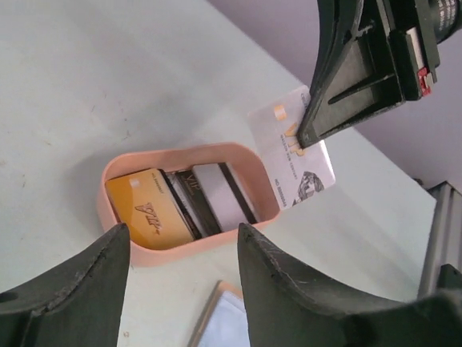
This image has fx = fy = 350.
> What's the range from the camera to the peach tray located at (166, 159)? Give it in centimetres.
35.0 centimeters
> What's the range from the camera to the orange-yellow VIP card? Give it in centimetres.
32.8 centimeters
> Is the peach tray further left than the gripper is? (Y/N)
Y
> Measure the sideways offset of the orange-yellow VIP card from the jaws. Give it in centimetres.
left 4.1 centimeters
